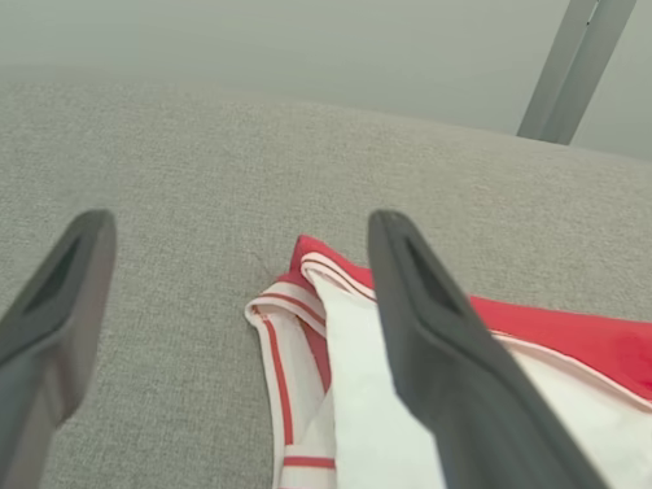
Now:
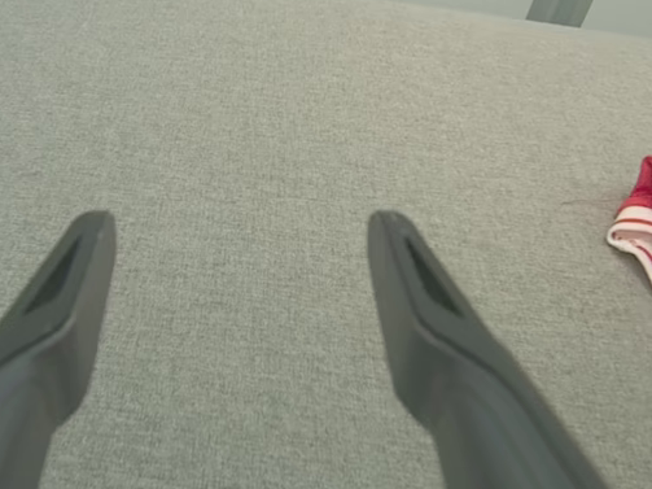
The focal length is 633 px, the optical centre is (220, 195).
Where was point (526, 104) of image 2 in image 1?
[498, 228]
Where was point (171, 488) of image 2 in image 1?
out of view
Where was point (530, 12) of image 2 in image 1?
[525, 120]
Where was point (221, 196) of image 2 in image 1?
[197, 311]
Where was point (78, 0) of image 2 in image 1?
[86, 107]
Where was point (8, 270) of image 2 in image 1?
out of view
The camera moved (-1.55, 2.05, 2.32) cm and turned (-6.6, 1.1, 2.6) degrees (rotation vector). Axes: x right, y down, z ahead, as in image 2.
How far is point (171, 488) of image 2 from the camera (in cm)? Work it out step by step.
Match in image 1: out of view, so can't triangulate
Depth ≈ 19.1 cm
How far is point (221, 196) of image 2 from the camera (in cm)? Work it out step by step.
Match in image 1: (197, 311)
Lens distortion: small
Corrected for the turn = (197, 311) rotated by (6.6, -1.1, -2.6) degrees = (189, 238)
Shift in y = 238 - 196 = 42 px
Pixels from centre = 238 - 195 = 43 px
Depth = (focal length × move down - pixels from centre × move ahead) / shift = (633 × 2.05 - 43 × 2.32) / 42 = (1297.65 - 99.76) / 42 = 1197.89 / 42 = 28.5 cm
